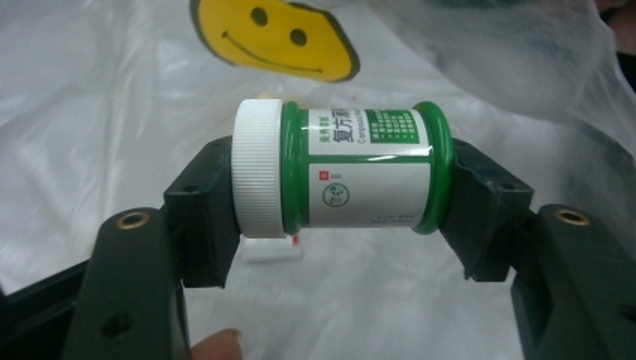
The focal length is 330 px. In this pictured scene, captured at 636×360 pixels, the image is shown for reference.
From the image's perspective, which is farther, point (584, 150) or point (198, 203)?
point (584, 150)

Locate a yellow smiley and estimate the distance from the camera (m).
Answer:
(278, 38), 0.225 m

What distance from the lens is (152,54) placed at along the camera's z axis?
0.925 ft

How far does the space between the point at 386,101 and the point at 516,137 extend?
0.376 feet

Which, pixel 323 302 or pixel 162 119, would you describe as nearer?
pixel 323 302

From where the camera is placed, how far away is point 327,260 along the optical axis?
0.645 feet

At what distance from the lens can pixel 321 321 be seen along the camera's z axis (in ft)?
0.57

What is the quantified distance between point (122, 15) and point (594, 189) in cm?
43.1

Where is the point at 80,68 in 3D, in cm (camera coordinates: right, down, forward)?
(-19.7, -9.3, 26.7)

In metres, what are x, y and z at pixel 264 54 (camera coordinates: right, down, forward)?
(-0.040, -0.093, 0.240)

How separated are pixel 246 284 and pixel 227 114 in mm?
139

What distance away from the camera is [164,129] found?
0.803 ft

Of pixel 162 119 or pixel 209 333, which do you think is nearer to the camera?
pixel 209 333

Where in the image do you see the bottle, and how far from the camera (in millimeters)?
(368, 173), 76 millimeters

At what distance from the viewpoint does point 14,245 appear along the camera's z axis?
7.37 inches

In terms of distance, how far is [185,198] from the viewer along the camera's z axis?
6.1cm

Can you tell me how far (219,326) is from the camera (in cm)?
17.0

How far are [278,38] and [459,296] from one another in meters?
0.20

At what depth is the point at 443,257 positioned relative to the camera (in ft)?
0.67
